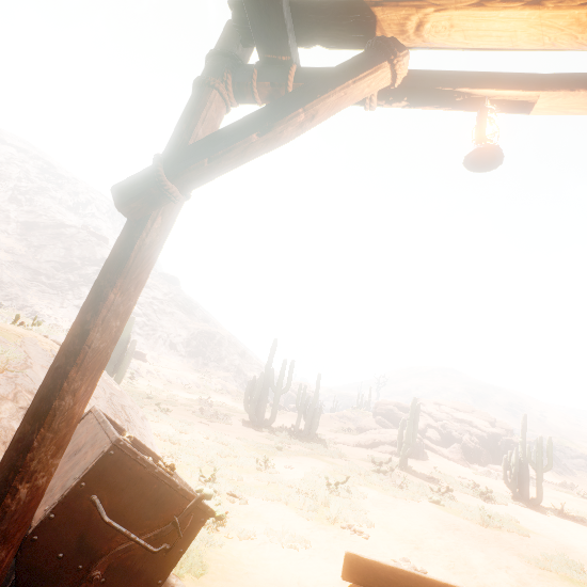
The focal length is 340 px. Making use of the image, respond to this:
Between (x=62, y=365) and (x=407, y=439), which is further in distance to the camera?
(x=407, y=439)

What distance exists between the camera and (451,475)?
1846 centimetres

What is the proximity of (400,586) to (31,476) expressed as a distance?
106 inches

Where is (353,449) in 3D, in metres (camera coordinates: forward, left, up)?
(19.95, -3.59, -9.25)

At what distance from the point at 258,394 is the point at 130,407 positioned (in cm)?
1465

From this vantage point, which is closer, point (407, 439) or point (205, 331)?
point (407, 439)

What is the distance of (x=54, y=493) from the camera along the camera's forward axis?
2.38m

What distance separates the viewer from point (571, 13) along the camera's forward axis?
2.04m

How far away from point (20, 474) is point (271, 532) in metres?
5.18

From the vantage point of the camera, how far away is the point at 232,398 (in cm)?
3329

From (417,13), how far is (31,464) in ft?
11.9

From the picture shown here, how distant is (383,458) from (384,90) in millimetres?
19280

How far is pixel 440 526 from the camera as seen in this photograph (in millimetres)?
8697

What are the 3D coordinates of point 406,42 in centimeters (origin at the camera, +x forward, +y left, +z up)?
(244, -81, 180)

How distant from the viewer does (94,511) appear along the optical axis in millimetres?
2319

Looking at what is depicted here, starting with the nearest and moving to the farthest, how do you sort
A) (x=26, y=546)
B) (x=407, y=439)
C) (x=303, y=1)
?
(x=26, y=546) → (x=303, y=1) → (x=407, y=439)

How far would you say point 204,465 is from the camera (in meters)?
9.55

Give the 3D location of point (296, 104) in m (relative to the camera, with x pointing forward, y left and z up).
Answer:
(2.26, -0.02, 1.24)

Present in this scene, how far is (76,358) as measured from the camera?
6.93ft

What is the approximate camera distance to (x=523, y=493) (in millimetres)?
14984

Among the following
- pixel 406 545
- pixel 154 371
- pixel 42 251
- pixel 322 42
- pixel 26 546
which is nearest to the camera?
pixel 26 546

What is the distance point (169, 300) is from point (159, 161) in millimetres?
59388
